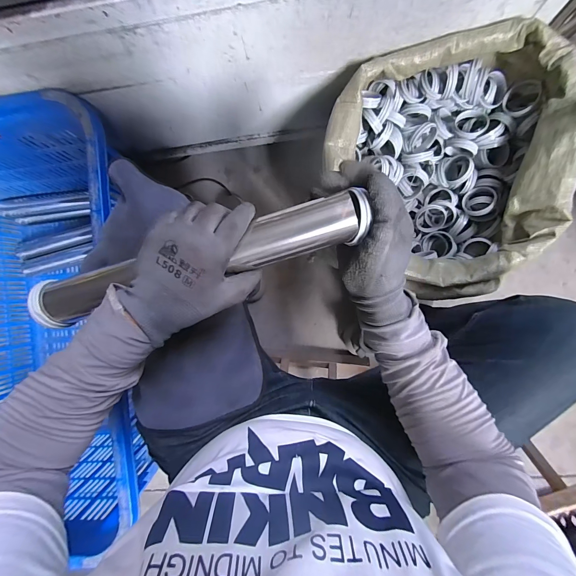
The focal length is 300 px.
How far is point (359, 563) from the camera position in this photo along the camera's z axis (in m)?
0.221

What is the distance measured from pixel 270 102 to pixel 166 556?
2.273 ft

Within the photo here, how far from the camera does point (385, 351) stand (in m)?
0.351

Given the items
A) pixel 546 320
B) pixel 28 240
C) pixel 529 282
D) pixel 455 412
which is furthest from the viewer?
pixel 28 240

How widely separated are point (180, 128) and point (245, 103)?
0.609 feet

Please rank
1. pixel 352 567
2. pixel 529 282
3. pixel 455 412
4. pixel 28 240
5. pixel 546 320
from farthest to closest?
pixel 28 240
pixel 529 282
pixel 546 320
pixel 455 412
pixel 352 567

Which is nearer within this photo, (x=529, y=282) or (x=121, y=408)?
(x=121, y=408)

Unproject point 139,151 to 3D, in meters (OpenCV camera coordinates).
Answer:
(-0.359, -0.331, 0.735)

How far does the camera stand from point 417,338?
1.098ft

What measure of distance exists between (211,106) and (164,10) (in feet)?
0.721

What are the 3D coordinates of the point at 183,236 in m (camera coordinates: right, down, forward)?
(-0.097, -0.048, 0.281)

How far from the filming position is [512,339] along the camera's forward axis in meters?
0.395

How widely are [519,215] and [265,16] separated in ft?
1.734

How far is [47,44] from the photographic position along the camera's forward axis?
431 mm

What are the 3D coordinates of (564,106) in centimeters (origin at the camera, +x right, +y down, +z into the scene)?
(44.3, -29.0, 48.5)

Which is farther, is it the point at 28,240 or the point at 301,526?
the point at 28,240

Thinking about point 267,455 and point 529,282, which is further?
point 529,282

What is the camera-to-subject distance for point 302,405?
418 millimetres

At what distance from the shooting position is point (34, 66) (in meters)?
0.457

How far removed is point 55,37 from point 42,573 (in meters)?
0.611

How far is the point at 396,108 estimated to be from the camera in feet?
1.862

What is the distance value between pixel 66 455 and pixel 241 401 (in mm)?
203

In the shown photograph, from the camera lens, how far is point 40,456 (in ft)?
0.959
